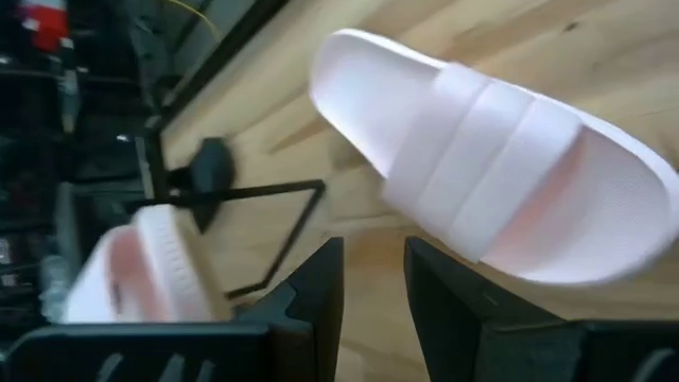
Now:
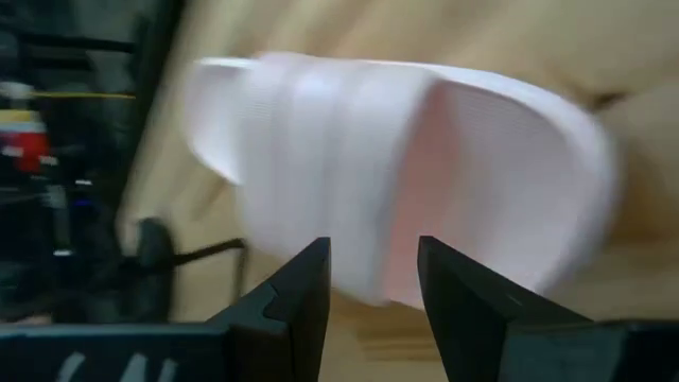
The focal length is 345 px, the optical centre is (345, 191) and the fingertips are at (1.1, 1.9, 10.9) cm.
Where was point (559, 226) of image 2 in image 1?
[626, 249]
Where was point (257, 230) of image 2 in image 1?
[392, 194]
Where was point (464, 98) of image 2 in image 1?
[594, 143]
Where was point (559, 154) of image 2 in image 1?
[652, 203]
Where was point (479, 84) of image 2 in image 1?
[612, 137]
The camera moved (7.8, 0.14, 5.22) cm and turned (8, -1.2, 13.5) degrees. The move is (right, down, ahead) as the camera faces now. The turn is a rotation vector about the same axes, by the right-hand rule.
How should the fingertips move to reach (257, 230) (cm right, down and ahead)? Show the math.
Same point in image 1: (392, 194)
Lens distortion: small
Corrected for the turn = (392, 194) rotated by (-8, 1.2, -13.5) degrees = (405, 230)
Parallax in x = 405 - 257 = 148 px
Pixels from centre = 405 - 345 = 60 px
Depth = (focal length * move right - pixels from centre * move ahead) / parallax = (345 * 7.8 - 60 * 5.22) / 148 = (2691 - 313.2) / 148 = 2377.8 / 148 = 16.1 cm
Right of the camera = (x - centre x) * depth / focal length = (257 - 345) * 16.1 / 345 = -4.1 cm
Down from the camera = (y - centre y) * depth / focal length = (230 - 191) * 16.1 / 345 = 1.8 cm
Offset = (right, down, depth) - fingertips = (-4.1, 1.8, 16.1) - (1.1, 1.9, 10.9) = (-5.2, -0.1, 5.2) cm
Between the fingers? no
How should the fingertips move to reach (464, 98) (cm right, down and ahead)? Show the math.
Same point in image 1: (594, 143)
Lens distortion: small
Corrected for the turn = (594, 143) rotated by (-8, 1.2, -13.5) degrees = (587, 134)
Parallax in x = 587 - 464 = 123 px
Pixels from centre = 587 - 345 = 242 px
Depth = (focal length * move right - pixels from centre * move ahead) / parallax = (345 * 7.8 - 242 * 5.22) / 123 = (2691 - 1263.24) / 123 = 1427.76 / 123 = 11.6 cm
Right of the camera = (x - centre x) * depth / focal length = (464 - 345) * 11.6 / 345 = 4.0 cm
Down from the camera = (y - centre y) * depth / focal length = (98 - 191) * 11.6 / 345 = -3.1 cm
Offset = (right, down, depth) - fingertips = (4.0, -3.1, 11.6) - (1.1, 1.9, 10.9) = (2.9, -5.0, 0.7) cm
Between the fingers? no
